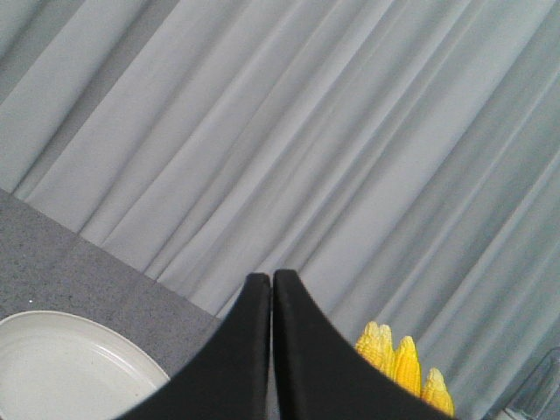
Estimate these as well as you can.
Q: Pixel (86, 295) or pixel (539, 92), which one's closer?
A: pixel (86, 295)
Q: Who is nearer to the camera, pixel (187, 214) or pixel (275, 318)?
A: pixel (275, 318)
Q: From this vantage point, how far off is pixel (339, 302) in cm?
A: 88
Q: If I drew a straight line from pixel (392, 111) to pixel (187, 214), how long would it be in cm?
A: 44
Q: From this vantage point, how far off is pixel (260, 119) in cm?
A: 80
Q: Range to pixel (392, 111) in cm?
A: 84
Q: distance from pixel (260, 119) to pixel (86, 295) in cm?
A: 41
Q: Distance, pixel (539, 92) to pixel (339, 302) in cm?
A: 59
